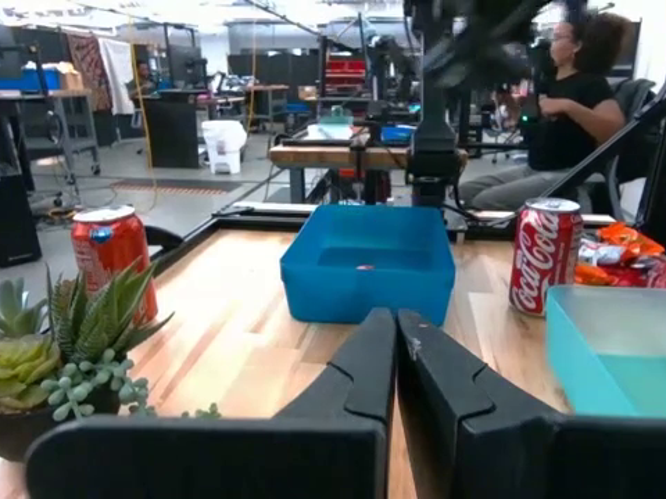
If you measured straight from the seated person seen at (575, 83) to the surface at (20, 398) with a ruler, what would you get? (Unit: feet) Digits only. Answer: 6.7
How far off is the surface at (10, 251) from the surface at (103, 89)? (Unit: feet) Digits only. Answer: 10.6
The surface at (20, 398) or the seated person seen at (575, 83): which one is farther away from the camera? Answer: seated person seen at (575, 83)
